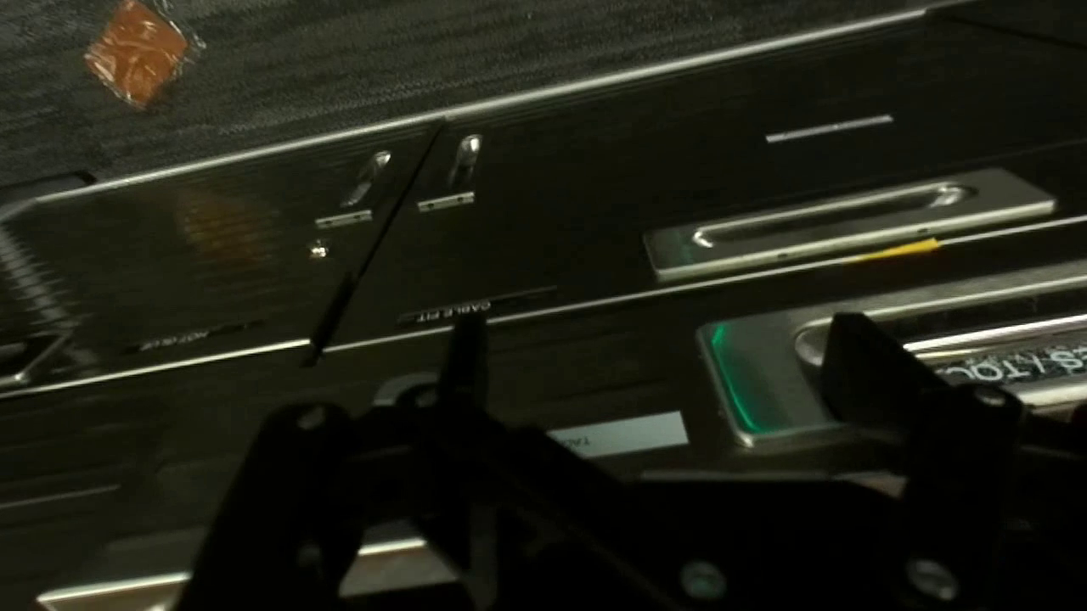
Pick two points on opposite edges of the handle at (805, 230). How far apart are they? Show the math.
Physical size ≈ 18.9 cm
Opposite edges: (650, 259), (1040, 188)
Size in the image = √((1040 - 650)² + (259 - 188)²) = 396 px
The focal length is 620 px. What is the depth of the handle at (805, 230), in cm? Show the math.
Depth = focal length · physical size / size in the image = 620 · 18.9 / 396 = 29.6 cm
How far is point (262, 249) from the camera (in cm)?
44.5
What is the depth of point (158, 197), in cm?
63.4
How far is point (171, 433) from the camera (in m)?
0.28
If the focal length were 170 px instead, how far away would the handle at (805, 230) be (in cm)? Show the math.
Depth = focal length · physical size / size in the image = 170 · 18.9 / 396 = 8.1 cm
